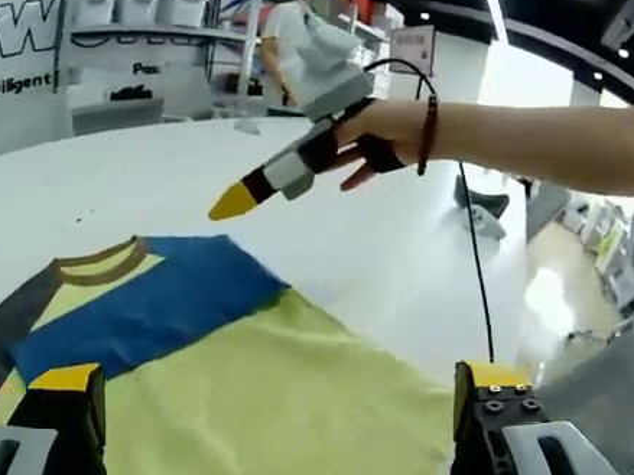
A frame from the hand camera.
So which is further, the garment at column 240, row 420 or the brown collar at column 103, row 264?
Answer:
The brown collar.
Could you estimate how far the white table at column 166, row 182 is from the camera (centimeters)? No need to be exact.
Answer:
54 centimeters.
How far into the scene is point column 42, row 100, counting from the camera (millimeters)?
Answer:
658 millimeters.
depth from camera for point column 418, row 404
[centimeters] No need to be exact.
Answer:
25 centimeters.
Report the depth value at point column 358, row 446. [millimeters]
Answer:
205 millimeters.
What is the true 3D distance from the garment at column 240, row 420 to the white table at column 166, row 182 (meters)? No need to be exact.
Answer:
0.48 meters.
